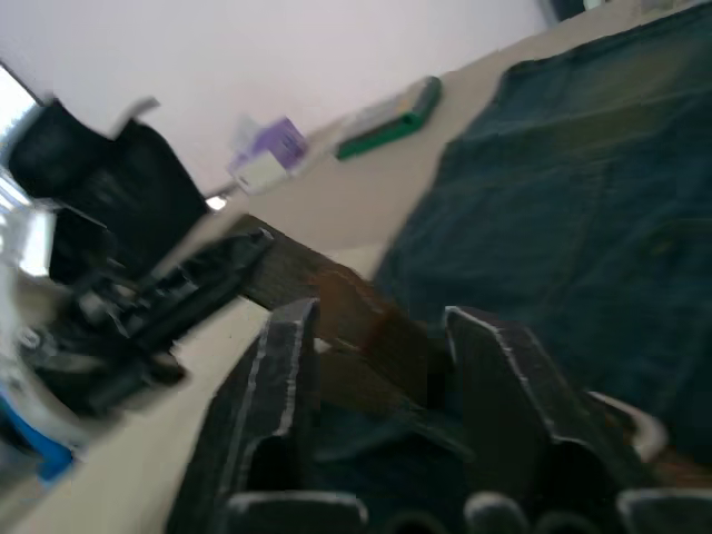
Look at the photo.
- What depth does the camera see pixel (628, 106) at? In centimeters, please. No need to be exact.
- 30 cm
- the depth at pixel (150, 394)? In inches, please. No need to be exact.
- 8 in
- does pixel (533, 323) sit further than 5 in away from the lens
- yes
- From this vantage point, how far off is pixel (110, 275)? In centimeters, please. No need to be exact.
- 20 cm
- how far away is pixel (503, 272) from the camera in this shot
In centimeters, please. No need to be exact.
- 26 cm
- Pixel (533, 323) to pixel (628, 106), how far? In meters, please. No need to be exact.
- 0.19 m
